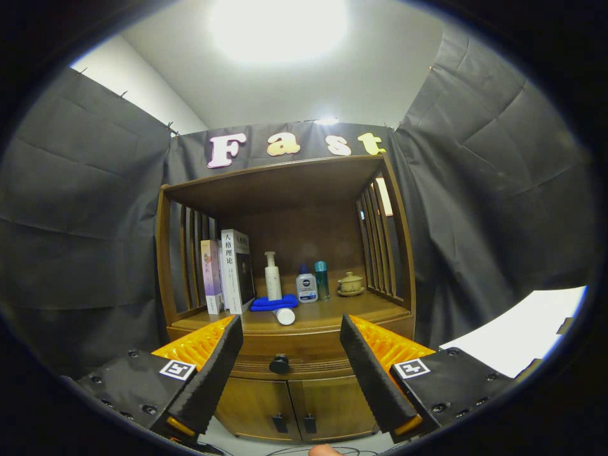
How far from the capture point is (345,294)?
1.953 ft

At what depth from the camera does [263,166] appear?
435 mm

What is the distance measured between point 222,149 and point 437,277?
1.785 m

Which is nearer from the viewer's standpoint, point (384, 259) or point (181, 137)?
point (384, 259)

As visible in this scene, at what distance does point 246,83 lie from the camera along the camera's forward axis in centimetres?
222.0

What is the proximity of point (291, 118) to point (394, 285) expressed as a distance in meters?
3.428

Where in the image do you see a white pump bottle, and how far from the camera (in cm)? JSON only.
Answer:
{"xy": [272, 277], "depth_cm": 60.1}

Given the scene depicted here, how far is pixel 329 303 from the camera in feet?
1.788

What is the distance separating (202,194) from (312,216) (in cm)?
39.4

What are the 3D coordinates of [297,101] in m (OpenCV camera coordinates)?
(-0.079, -2.275, 2.680)

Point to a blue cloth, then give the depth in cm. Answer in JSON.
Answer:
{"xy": [273, 304], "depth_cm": 53.2}

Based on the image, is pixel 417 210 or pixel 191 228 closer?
pixel 191 228

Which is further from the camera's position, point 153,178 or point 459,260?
point 153,178

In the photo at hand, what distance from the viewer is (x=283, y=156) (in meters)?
1.550

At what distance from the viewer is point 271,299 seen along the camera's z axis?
0.582 meters

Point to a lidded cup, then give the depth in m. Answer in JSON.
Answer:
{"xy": [351, 284], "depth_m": 0.593}

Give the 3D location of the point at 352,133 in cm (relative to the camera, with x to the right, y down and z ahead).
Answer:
(48.6, -108.0, 182.7)

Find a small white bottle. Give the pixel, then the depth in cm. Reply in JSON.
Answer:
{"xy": [306, 286], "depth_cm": 58.7}

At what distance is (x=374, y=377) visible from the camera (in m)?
0.068

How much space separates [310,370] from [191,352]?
1.120 ft

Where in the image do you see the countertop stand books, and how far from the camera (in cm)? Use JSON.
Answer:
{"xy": [230, 272], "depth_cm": 51.3}

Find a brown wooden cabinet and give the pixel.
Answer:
(290, 392)

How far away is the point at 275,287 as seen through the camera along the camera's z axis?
0.594m
